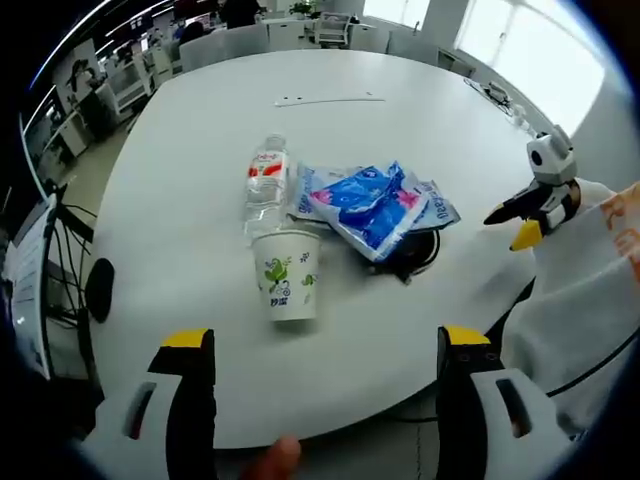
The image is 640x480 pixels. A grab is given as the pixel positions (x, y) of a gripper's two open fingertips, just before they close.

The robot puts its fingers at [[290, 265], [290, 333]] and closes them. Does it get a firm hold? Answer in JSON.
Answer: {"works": false, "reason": "finger_hits_object"}

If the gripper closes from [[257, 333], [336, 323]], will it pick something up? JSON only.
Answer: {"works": false, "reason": "slips"}

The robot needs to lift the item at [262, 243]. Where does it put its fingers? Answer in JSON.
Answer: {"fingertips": [[249, 291], [330, 269]]}

